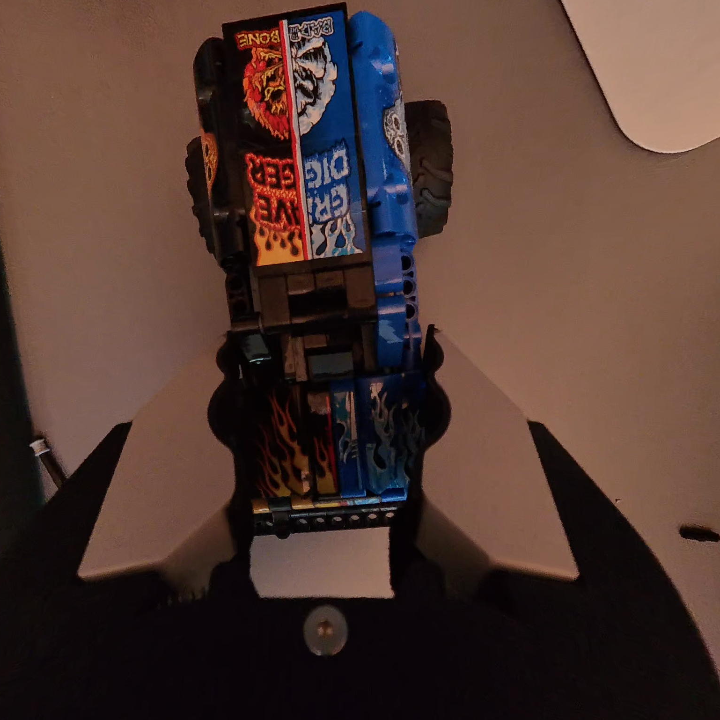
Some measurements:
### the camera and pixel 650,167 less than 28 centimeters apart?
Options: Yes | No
Yes

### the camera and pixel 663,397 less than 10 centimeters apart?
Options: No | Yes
No

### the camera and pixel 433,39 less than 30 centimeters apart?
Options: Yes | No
Yes

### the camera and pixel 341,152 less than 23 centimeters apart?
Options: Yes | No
Yes

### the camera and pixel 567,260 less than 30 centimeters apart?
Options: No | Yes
Yes

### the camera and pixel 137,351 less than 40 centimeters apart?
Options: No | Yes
Yes

